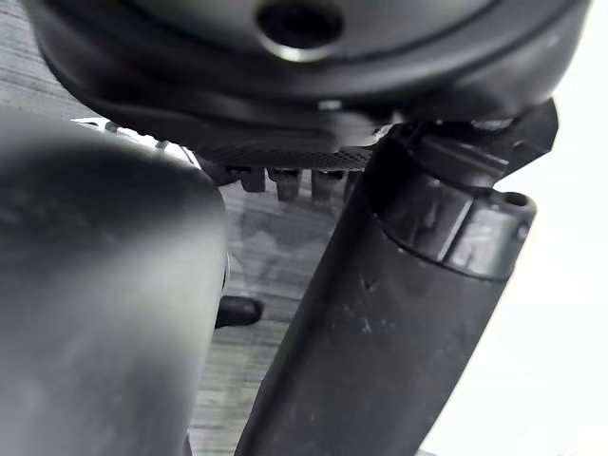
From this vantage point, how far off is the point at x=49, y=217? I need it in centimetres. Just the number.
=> 9.1
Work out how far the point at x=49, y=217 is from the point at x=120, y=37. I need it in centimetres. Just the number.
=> 8.0
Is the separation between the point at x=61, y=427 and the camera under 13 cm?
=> Yes.
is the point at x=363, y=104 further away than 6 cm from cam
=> No.
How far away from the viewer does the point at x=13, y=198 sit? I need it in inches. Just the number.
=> 3.4
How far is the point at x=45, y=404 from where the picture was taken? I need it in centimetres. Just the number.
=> 7.6
